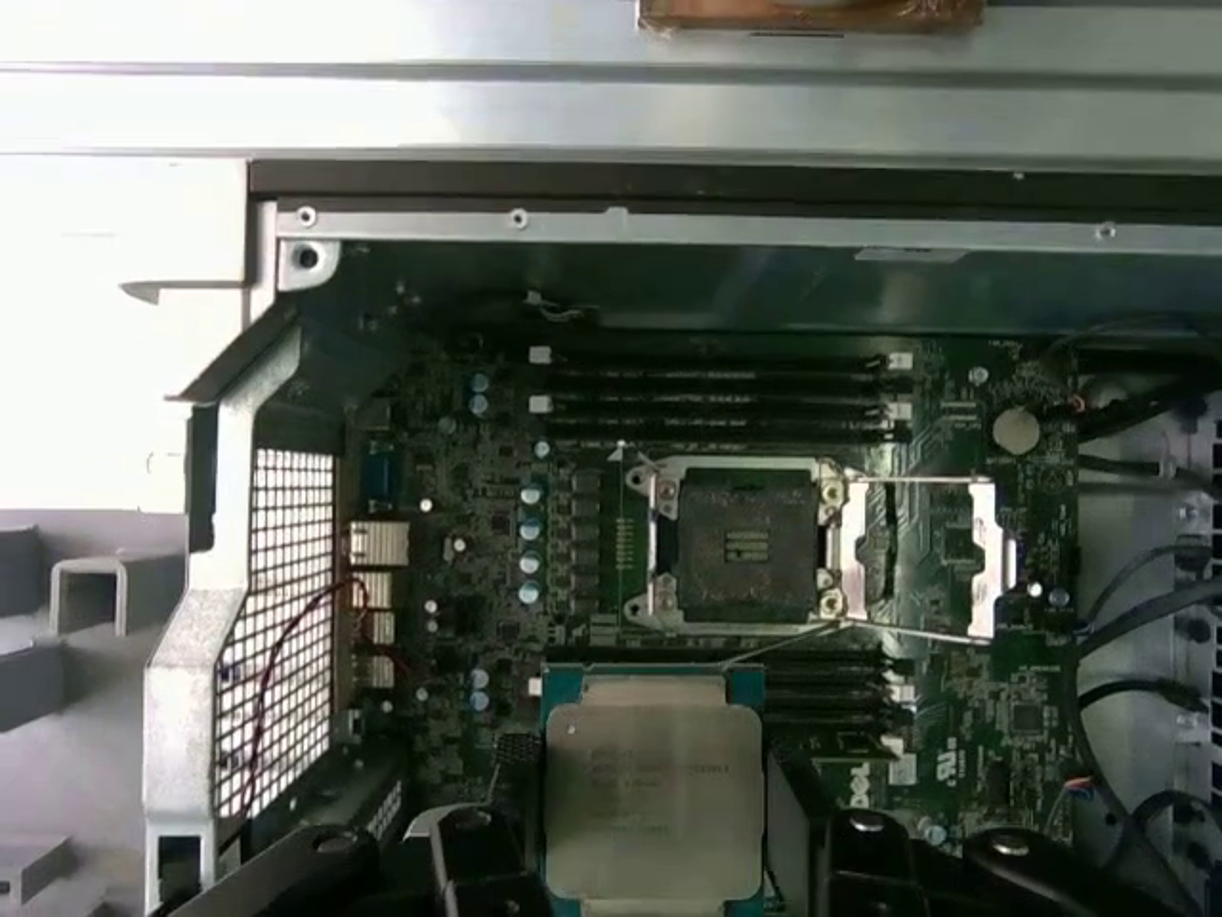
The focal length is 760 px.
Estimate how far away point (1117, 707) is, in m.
0.335
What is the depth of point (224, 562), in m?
0.189
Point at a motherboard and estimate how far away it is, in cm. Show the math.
Position in the image: (837, 511)
Endpoints: (356, 571), (1074, 597)
Span in the image = sqrt((1074 - 356)^2 + (597 - 571)^2) = 718 px
True span: about 30.0 cm
Depth = focal length * true span / span in the image = 760 * 30.0 / 718 = 31.8 cm
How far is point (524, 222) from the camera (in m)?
0.177
